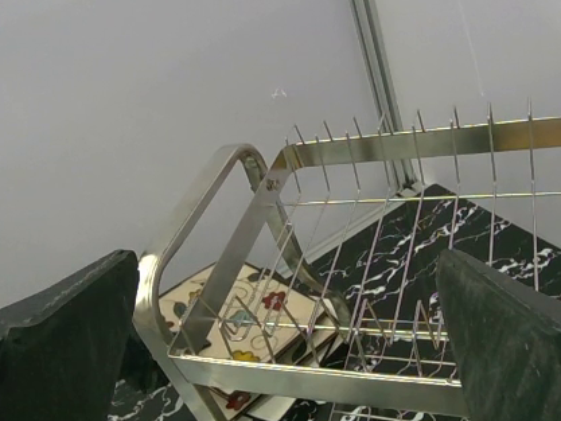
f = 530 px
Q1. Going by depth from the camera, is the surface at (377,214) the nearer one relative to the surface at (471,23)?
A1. No.

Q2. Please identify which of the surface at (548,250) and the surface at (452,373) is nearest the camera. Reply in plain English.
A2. The closer one is the surface at (452,373).

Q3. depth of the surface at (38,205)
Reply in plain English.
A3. It's about 30 inches away.

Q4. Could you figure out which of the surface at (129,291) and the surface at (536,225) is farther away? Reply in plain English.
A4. The surface at (536,225), by depth.

